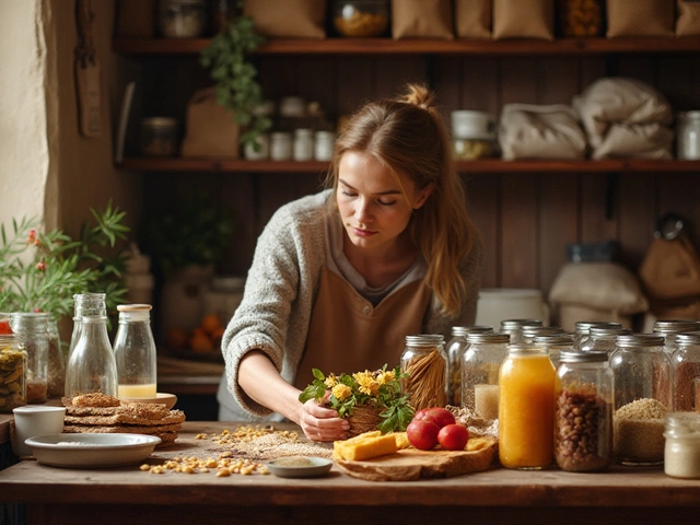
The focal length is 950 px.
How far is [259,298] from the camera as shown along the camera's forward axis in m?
2.19

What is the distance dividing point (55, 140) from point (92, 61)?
44 cm

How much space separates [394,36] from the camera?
3490 mm

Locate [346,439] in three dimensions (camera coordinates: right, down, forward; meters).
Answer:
(-0.01, 0.33, 1.76)

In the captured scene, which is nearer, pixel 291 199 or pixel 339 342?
pixel 339 342

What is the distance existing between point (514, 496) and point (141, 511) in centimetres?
60

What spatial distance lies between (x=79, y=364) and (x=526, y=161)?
6.81 ft

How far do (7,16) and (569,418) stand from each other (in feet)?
6.84

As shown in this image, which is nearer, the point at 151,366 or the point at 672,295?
the point at 151,366

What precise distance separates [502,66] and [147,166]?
1.46 m

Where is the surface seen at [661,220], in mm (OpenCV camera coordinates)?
(1230, -166, 3764)

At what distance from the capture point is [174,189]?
3.90 metres

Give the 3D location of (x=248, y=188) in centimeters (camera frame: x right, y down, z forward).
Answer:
(-41, -30, 388)

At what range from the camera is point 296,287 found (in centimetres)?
237

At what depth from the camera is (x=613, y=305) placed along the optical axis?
349 cm

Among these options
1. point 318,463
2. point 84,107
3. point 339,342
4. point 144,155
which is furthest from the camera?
point 144,155

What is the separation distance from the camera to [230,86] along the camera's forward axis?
3.54 m

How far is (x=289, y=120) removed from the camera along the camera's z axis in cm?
364

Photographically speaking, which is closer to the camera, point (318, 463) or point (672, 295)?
point (318, 463)

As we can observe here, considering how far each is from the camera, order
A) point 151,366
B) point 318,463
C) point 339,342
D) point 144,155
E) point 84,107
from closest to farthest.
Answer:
point 318,463 < point 151,366 < point 339,342 < point 84,107 < point 144,155

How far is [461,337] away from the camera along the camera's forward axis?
2033 mm

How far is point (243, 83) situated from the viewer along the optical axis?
350 cm

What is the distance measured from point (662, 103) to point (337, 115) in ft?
4.10
